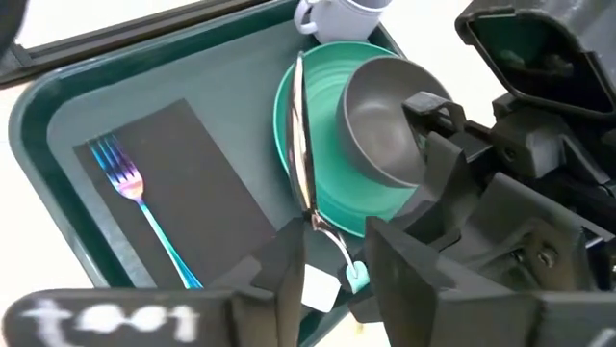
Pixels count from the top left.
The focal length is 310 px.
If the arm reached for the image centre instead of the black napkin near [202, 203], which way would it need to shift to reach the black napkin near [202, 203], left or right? left
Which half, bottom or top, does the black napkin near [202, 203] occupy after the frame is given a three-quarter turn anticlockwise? top
